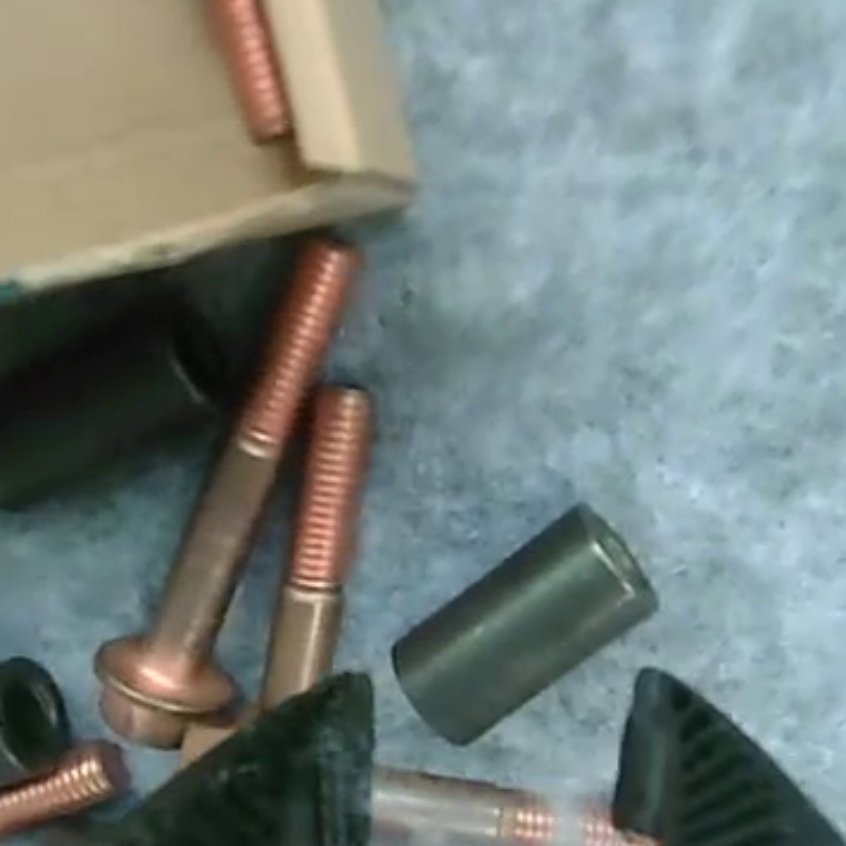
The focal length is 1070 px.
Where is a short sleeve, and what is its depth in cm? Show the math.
Pixel: (521, 623)
Edges: (412, 702), (628, 550)
Size in the image = sqrt((628 - 412)**2 + (702 - 550)**2) = 264 px
Physical size ~ 3.7 cm
Depth = focal length * physical size / size in the image = 1070 * 3.7 / 264 = 15.0 cm
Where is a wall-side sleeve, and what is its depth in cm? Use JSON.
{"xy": [81, 421], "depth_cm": 14.2}
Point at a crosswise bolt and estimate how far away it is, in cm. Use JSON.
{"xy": [490, 821], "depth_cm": 16.2}
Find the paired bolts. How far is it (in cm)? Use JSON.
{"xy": [238, 493], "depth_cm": 15.0}
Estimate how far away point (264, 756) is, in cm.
11.0
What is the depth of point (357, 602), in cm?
16.0
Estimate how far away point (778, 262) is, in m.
0.14
